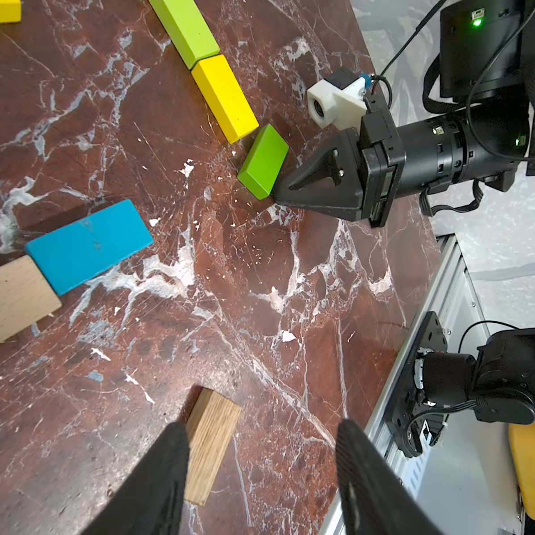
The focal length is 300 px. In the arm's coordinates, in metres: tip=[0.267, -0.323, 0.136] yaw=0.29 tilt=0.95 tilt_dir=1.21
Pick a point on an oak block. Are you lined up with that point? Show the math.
Oak block: at (211, 445)
Where the gripper would land, going straight down: (134, 390)
Gap right in the image: about 0.048 m
Gap up in the image: about -0.035 m
Image right, in the arm's axes = (cos(yaw), sin(yaw)) = (cos(0.29), sin(0.29)) = (0.958, 0.286)
Image up, in the arm's axes = (-sin(yaw), cos(yaw)) = (-0.286, 0.958)
Move = gap right * image right + gap up * image up = 0.048 * (0.958, 0.286) + (-0.035) * (-0.286, 0.958) = (0.056, -0.020) m
New position = tip + move = (0.267, -0.323) + (0.056, -0.020) = (0.323, -0.343) m
Length of the move = sqrt(0.056^2 + (-0.020)^2) = 0.059 m
Lined up (within 0.02 m)? 0.059 >= 0.02, so no
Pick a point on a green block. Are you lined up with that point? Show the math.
Green block: at (262, 162)
Where the gripper would land, going straight down: (134, 390)
Gap right in the image: about 0.086 m
Gap up in the image: about 0.174 m
Image right, in the arm's axes = (cos(yaw), sin(yaw)) = (cos(0.29), sin(0.29)) = (0.958, 0.286)
Image up, in the arm's axes = (-sin(yaw), cos(yaw)) = (-0.286, 0.958)
Move = gap right * image right + gap up * image up = 0.086 * (0.958, 0.286) + 0.174 * (-0.286, 0.958) = (0.033, 0.191) m
New position = tip + move = (0.267, -0.323) + (0.033, 0.191) = (0.300, -0.132) m
Length of the move = sqrt(0.033^2 + 0.191^2) = 0.194 m
Lined up (within 0.02 m)? 0.194 >= 0.02, so no
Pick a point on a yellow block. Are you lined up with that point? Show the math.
Yellow block: at (224, 97)
Where the gripper would land, going straight down: (134, 390)
Gap right in the image: about 0.044 m
Gap up in the image: about 0.211 m
Image right, in the arm's axes = (cos(yaw), sin(yaw)) = (cos(0.29), sin(0.29)) = (0.958, 0.286)
Image up, in the arm's axes = (-sin(yaw), cos(yaw)) = (-0.286, 0.958)
Move = gap right * image right + gap up * image up = 0.044 * (0.958, 0.286) + 0.211 * (-0.286, 0.958) = (-0.018, 0.215) m
New position = tip + move = (0.267, -0.323) + (-0.018, 0.215) = (0.249, -0.108) m
Length of the move = sqrt((-0.018)^2 + 0.215^2) = 0.216 m
Lined up (within 0.02 m)? 0.216 >= 0.02, so no
